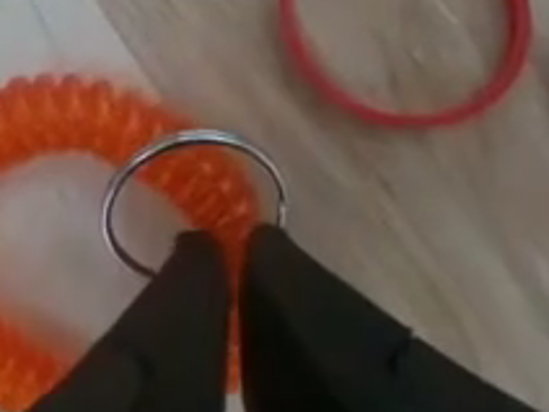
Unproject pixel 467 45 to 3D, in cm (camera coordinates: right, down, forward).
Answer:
(2.5, -2.1, 11.4)

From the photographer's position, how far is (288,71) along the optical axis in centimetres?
11.4

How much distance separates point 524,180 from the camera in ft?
0.382

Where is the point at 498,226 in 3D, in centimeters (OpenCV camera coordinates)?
(2.9, 0.2, 11.8)

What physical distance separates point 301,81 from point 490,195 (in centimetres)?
2.9

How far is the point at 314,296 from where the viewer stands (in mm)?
87

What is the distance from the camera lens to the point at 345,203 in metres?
0.117

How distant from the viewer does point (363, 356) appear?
74 mm

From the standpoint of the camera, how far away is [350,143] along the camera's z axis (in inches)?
4.56

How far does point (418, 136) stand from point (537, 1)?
23 millimetres

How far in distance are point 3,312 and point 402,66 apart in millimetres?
66

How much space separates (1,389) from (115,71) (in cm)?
4.7

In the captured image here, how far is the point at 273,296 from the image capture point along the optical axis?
0.087m

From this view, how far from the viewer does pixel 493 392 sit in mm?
69
